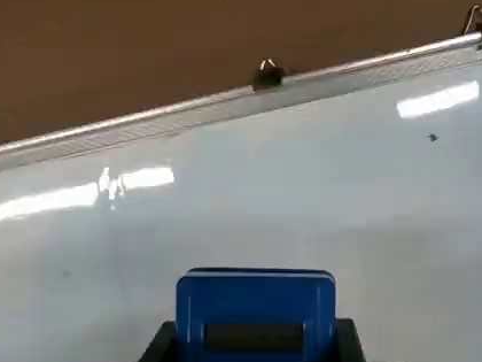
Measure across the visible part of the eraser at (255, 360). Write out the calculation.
Actual size: about 4.3 cm
Edges: (179, 359), (326, 361)
Apparent size = sqrt((326 - 179)^2 + (361 - 359)^2) = 147 px
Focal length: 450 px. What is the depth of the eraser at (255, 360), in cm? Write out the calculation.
Distance from the camera = focal length * actual size / apparent size = 450 * 4.3 / 147 = 13.2 cm
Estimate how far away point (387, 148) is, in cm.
23.6
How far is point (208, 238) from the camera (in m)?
0.250
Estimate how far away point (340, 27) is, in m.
0.247
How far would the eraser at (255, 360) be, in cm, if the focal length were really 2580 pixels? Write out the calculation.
Distance from the camera = focal length * actual size / apparent size = 2580 * 4.3 / 147 = 75.5 cm
